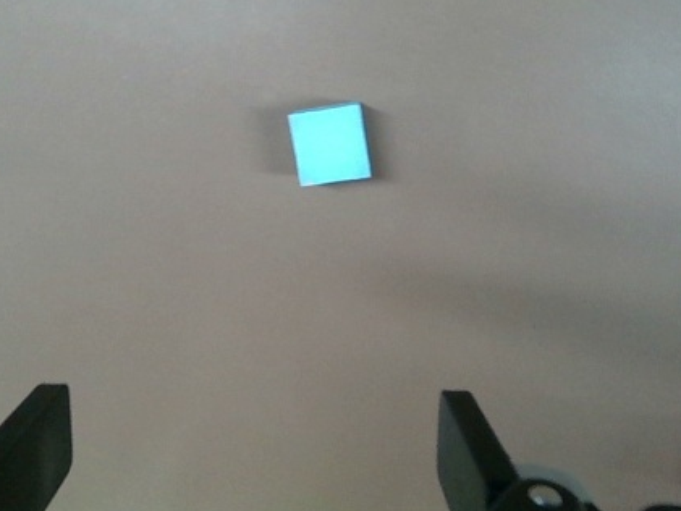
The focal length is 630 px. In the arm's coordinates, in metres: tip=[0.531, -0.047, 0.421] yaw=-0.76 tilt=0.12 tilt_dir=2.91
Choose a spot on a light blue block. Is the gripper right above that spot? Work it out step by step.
Light blue block: pixel (330, 144)
Where the gripper would land: (330, 185)
Error right in the image ≈ 0.004 m
Error up in the image ≈ 0.042 m
Image right, in the arm's axes = (cos(yaw), sin(yaw)) = (cos(-0.76), sin(-0.76)) = (0.725, -0.689)
Image up, in the arm's axes = (-sin(yaw), cos(yaw)) = (0.689, 0.725)
Move = error right · image right + error up · image up = 0.004 · (0.725, -0.689) + 0.042 · (0.689, 0.725) = (0.032, 0.028) m
Target = tip + move = (0.531, -0.047) + (0.032, 0.028) = (0.563, -0.019) m
Distance to move = √(0.032² + 0.028²) = 0.043 m
Lined up (within 0.02 m)? 0.043 ≥ 0.02, so no
